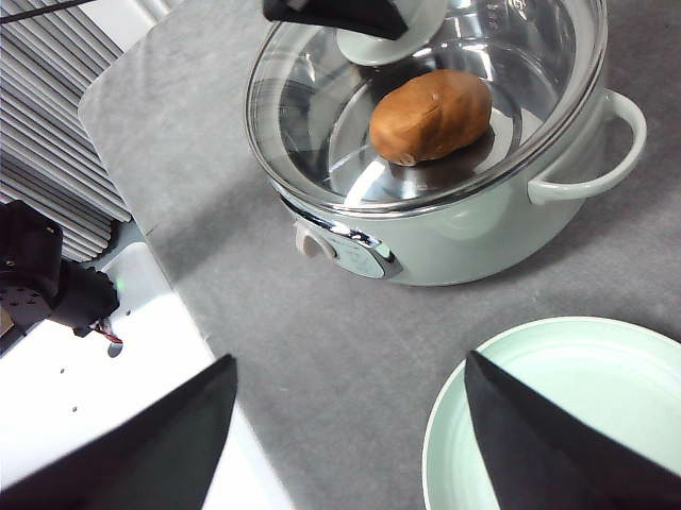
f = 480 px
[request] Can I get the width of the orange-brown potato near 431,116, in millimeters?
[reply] Approx. 63 mm.
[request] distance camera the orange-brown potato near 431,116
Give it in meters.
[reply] Approx. 0.343 m.
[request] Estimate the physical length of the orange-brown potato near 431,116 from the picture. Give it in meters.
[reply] Approx. 0.093 m.
